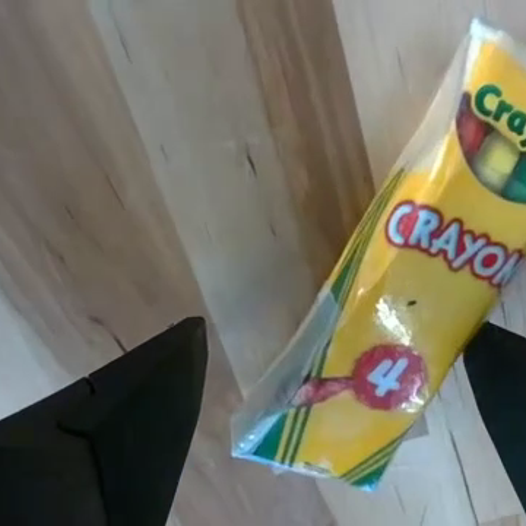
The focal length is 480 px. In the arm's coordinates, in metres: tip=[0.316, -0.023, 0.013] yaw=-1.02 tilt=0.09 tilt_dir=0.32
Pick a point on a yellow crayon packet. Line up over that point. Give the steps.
Yellow crayon packet: at (437, 278)
Where the gripper would land: (337, 350)
Gap right in the picture ≈ 0.016 m
Gap up in the picture ≈ 0.023 m
Picture right, in the arm's axes = (cos(yaw), sin(yaw)) = (cos(-1.02), sin(-1.02)) = (0.523, -0.852)
Picture up, in the arm's axes = (-sin(yaw), cos(yaw)) = (0.852, 0.523)
Move = gap right × picture right + gap up × picture up = 0.016 × (0.523, -0.852) + 0.023 × (0.852, 0.523) = (0.028, -0.002) m
Target = tip + move = (0.316, -0.023) + (0.028, -0.002) = (0.344, -0.025) m
Distance to move = √(0.028² + (-0.002)²) = 0.028 m
Lined up already (within 0.02 m)? 0.028 ≥ 0.02, so no
